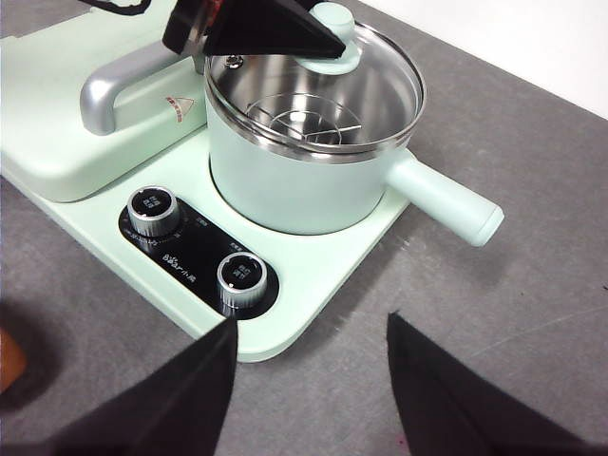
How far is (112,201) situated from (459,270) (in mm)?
303

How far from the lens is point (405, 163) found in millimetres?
303

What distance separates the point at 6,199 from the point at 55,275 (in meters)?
0.097

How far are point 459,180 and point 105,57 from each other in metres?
0.367

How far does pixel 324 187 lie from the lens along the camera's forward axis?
287 mm

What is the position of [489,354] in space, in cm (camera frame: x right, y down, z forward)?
(14.6, 10.5, 35.3)

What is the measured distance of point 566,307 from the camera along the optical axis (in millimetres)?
392

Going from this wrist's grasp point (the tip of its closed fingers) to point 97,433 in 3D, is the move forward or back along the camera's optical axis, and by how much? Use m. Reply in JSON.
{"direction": "back", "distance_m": 0.054}

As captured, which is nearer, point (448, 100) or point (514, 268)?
point (514, 268)

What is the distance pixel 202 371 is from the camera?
91 millimetres

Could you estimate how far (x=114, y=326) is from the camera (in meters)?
0.323

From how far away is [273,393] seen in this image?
12.22 inches

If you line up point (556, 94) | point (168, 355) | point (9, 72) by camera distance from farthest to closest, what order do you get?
point (556, 94)
point (9, 72)
point (168, 355)

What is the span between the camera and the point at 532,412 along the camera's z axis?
7.5cm

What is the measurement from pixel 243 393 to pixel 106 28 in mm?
345

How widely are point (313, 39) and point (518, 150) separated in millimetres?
350

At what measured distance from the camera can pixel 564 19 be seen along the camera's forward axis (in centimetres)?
54.9

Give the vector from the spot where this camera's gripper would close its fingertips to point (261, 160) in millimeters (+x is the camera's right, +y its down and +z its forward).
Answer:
(-33, -73, 152)

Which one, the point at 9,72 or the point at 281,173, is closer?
the point at 281,173

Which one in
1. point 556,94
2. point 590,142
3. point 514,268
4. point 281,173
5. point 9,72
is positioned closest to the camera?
point 281,173

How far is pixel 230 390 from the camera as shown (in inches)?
4.43

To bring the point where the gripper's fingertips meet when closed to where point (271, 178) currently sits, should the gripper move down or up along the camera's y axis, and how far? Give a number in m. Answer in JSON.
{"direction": "up", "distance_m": 0.062}

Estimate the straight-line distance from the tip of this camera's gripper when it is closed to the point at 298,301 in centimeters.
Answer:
17.5

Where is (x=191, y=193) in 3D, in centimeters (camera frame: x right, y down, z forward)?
(-9.5, -2.6, 33.8)

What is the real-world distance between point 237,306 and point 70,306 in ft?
0.465

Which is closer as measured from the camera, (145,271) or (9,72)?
(145,271)

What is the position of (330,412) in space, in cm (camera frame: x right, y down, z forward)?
(1.3, 13.4, 30.8)
